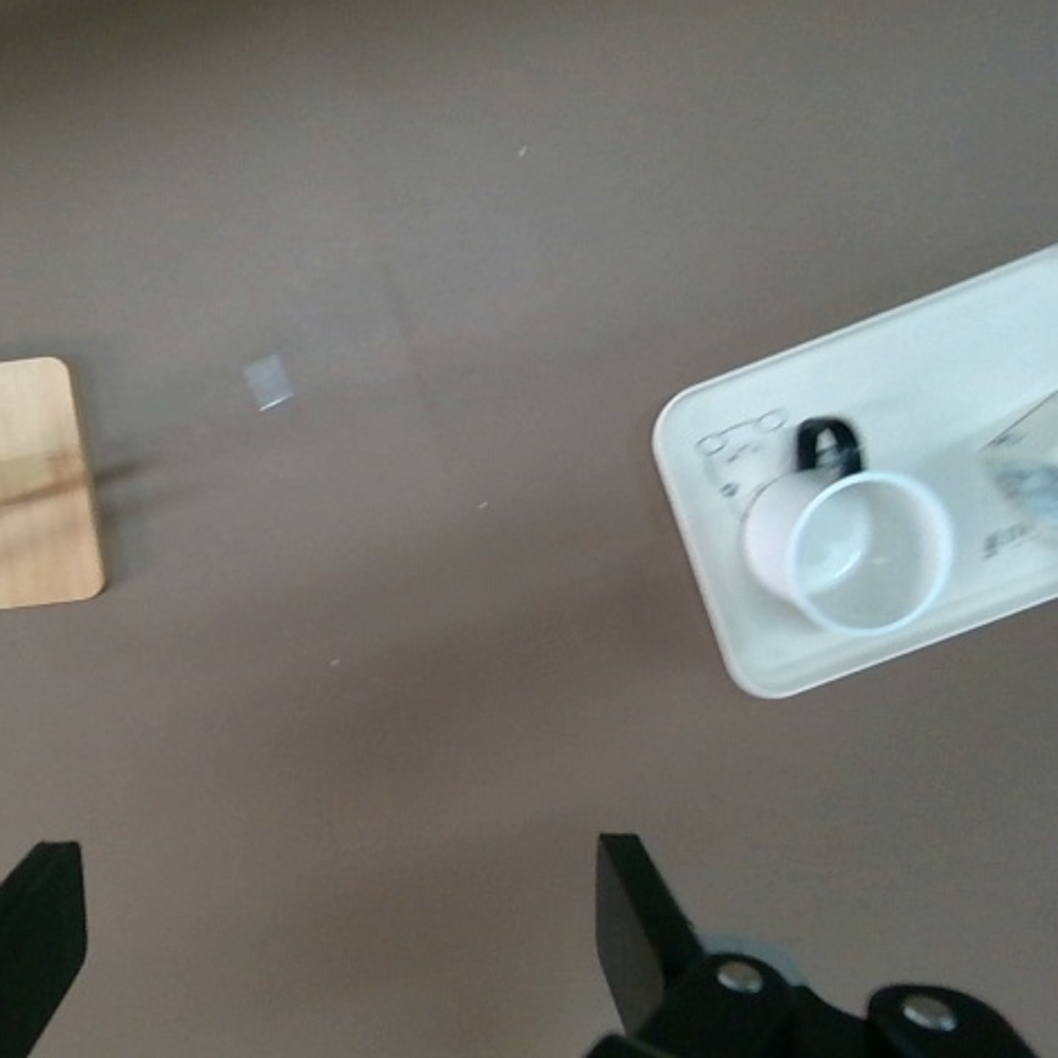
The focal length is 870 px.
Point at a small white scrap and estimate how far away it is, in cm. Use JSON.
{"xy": [266, 374], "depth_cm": 56.5}
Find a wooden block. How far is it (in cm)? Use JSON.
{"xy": [21, 553], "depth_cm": 57.3}
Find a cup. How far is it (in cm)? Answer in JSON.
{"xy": [850, 542], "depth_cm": 57.7}
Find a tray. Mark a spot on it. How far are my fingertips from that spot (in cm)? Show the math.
Where the fingertips would meet: at (345, 857), depth ≈ 16.4 cm
Tray: at (935, 374), depth ≈ 56.0 cm
Ahead = object depth − fingertip depth = 56.0 − 16.4 = 39.6 cm
Right of the fingertips ≈ 35.8 cm
Down from the fingertips ≈ -16.2 cm
Total distance = √(ahead² + right² + down²) = √(39.6² + 35.8² + (-16.2)²) = 55.8 cm
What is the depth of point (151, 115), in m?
0.544
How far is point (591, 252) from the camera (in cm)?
55.3
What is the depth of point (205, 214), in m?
0.552
